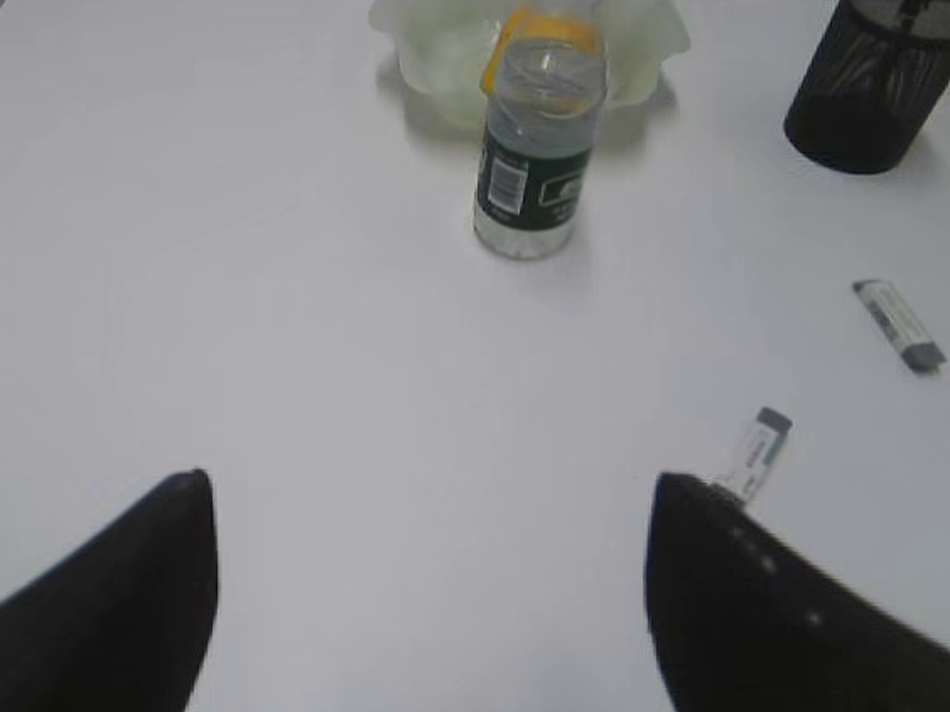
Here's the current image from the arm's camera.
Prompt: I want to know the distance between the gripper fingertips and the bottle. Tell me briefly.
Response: Straight-line range from the fingertips to the bottle: 31.9 cm.

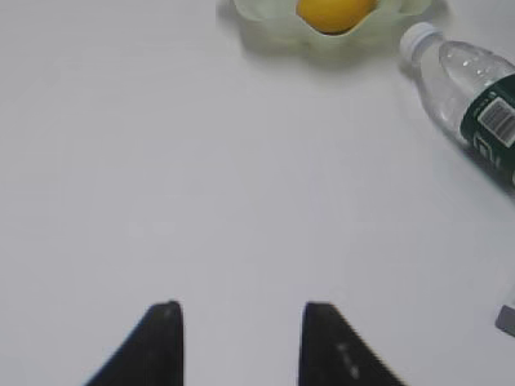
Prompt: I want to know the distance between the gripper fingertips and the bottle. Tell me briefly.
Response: Straight-line range from the fingertips to the bottle: 37.6 cm.

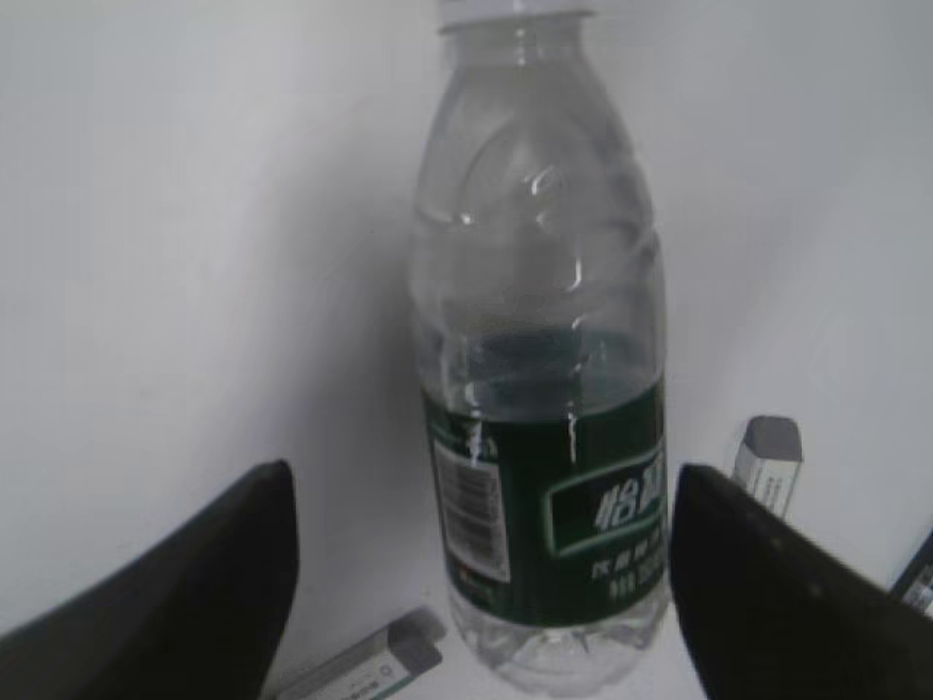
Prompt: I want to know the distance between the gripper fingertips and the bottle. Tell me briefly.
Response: Straight-line range from the fingertips to the bottle: 5.5 cm.

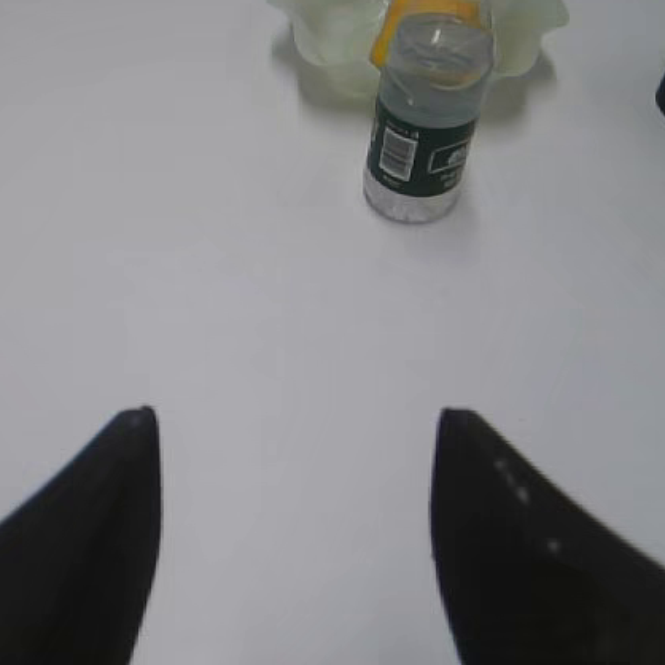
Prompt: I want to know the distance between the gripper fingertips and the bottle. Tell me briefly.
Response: Straight-line range from the fingertips to the bottle: 32.1 cm.

